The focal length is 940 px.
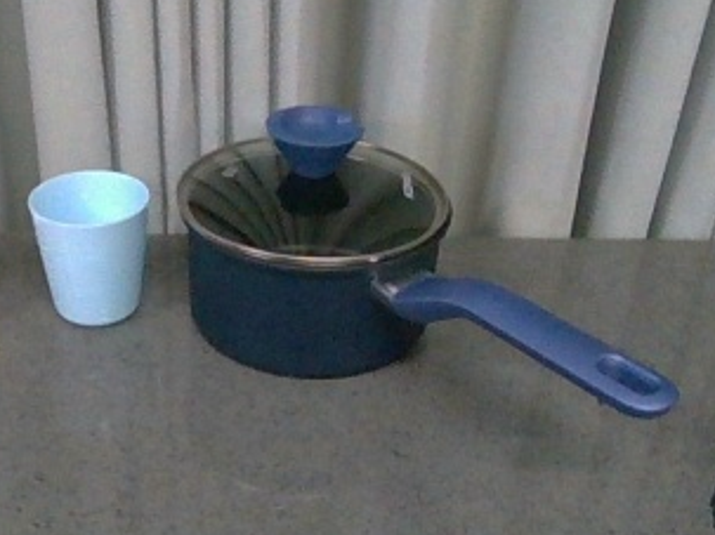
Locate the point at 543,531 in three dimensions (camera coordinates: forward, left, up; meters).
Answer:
(0.477, -0.090, -0.130)

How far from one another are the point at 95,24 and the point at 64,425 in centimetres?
27.6

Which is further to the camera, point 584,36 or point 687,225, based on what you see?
point 687,225

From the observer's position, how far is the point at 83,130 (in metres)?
0.652

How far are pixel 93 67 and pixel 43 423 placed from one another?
0.258 meters

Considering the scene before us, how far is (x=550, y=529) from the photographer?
48.0 centimetres

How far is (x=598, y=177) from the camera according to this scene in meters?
0.745

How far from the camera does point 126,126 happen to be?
66.0cm

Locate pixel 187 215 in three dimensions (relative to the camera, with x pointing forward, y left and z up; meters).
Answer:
(0.561, 0.103, 0.031)

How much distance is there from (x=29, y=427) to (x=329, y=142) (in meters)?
0.235

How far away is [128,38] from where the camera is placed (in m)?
0.620

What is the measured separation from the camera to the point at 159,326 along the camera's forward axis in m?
0.600

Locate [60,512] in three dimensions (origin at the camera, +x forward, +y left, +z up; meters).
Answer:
(0.453, 0.148, -0.122)

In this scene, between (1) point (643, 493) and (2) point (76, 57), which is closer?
(1) point (643, 493)

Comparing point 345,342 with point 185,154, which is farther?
point 185,154

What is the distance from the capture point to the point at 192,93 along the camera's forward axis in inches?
25.58

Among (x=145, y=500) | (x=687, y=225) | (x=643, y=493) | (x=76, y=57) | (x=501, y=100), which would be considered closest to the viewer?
(x=145, y=500)

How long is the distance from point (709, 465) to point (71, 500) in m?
0.340

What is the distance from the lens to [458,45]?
2.240 ft

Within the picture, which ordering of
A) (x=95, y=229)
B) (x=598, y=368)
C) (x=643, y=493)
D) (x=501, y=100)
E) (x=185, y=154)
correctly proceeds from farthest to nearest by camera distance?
(x=501, y=100), (x=185, y=154), (x=95, y=229), (x=643, y=493), (x=598, y=368)

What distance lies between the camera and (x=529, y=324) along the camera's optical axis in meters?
0.465

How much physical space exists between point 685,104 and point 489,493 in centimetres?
36.4

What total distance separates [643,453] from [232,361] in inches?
9.40
